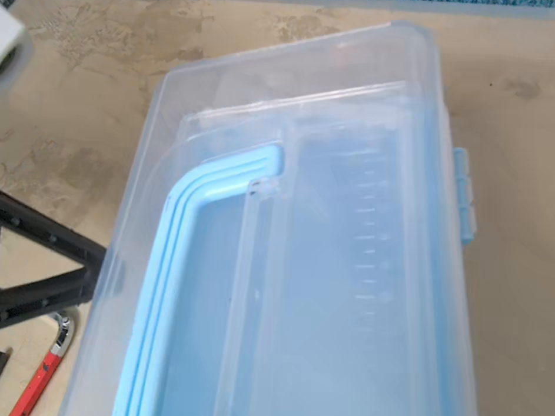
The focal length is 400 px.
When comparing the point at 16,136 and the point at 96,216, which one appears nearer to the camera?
the point at 96,216

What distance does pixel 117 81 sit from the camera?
1.517 ft

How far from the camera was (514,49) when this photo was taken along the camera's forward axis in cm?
32.5

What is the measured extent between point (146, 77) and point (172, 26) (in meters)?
0.08

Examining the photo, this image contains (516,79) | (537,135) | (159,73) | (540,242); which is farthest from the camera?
(159,73)

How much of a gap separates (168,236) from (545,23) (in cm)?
33.2

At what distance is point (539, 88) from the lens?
0.30m

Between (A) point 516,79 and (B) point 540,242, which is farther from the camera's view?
(A) point 516,79

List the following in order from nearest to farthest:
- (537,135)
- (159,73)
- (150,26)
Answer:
1. (537,135)
2. (159,73)
3. (150,26)

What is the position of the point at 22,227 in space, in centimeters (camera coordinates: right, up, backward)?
(-10.5, -0.8, -16.0)

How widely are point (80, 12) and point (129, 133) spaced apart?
0.895 feet

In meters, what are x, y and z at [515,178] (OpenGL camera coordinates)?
(0.156, 0.017, -0.270)

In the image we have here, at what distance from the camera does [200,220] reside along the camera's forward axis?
0.557 ft

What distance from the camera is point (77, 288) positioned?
16.4 cm

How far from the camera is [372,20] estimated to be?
0.39m

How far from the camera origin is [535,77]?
306 mm

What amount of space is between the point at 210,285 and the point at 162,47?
1.250 ft

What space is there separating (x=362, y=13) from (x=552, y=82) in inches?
6.85

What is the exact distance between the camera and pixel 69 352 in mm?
297

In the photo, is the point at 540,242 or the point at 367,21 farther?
the point at 367,21

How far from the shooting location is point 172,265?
158mm

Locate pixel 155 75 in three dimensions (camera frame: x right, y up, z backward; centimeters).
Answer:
(-13.3, 13.2, -44.5)

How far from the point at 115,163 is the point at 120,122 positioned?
0.05m
